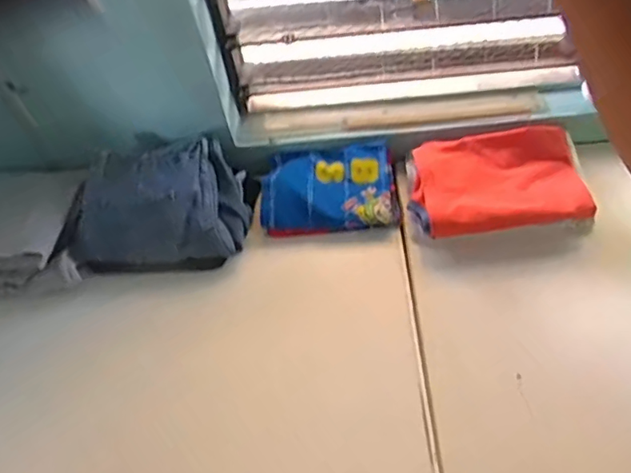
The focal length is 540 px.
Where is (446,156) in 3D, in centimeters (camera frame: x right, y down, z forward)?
(20.8, -12.7, 85.1)

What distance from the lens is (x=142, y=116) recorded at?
88.1 cm

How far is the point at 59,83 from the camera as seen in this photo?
0.837 m

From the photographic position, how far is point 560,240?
79.8cm

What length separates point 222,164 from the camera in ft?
2.865

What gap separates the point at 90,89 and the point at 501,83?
662mm

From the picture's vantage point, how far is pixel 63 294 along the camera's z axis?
2.819ft

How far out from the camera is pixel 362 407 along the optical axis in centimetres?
84.2

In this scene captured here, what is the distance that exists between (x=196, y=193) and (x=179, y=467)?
0.403 metres

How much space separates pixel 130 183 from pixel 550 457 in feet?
2.302

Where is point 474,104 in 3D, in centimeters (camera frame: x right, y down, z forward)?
(26.7, -22.2, 89.7)

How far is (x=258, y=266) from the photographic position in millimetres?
871

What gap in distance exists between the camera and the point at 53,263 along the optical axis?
2.706 ft

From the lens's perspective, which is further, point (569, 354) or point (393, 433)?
point (393, 433)

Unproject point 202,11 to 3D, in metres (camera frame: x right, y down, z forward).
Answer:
(-0.154, -0.310, 0.760)

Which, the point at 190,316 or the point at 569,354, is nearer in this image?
the point at 569,354

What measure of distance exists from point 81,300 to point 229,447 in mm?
319

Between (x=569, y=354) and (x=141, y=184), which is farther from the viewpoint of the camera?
(x=141, y=184)

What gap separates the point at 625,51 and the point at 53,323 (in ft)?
2.741

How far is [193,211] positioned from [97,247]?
155mm

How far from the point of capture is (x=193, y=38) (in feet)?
2.490
